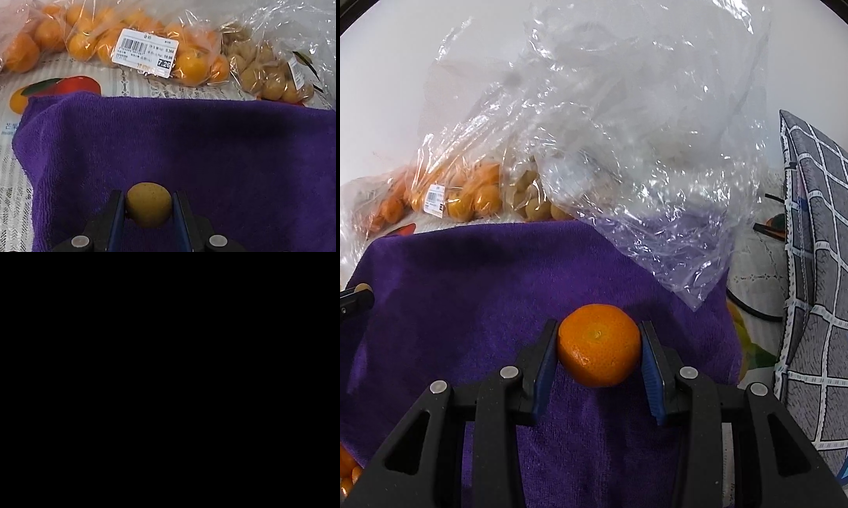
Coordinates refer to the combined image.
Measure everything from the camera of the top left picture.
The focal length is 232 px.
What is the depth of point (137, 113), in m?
0.15
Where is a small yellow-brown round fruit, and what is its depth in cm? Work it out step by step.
Location: (148, 204)
Edges: (149, 182), (149, 227)
Apparent size = 227 - 182 = 45 px
Physical size ≈ 2.3 cm
Distance from the camera = focal length · physical size / apparent size = 232 · 2.3 / 45 = 11.9 cm
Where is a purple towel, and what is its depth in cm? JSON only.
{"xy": [189, 149], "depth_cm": 17.0}
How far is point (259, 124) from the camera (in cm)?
17.8
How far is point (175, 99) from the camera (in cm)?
15.9
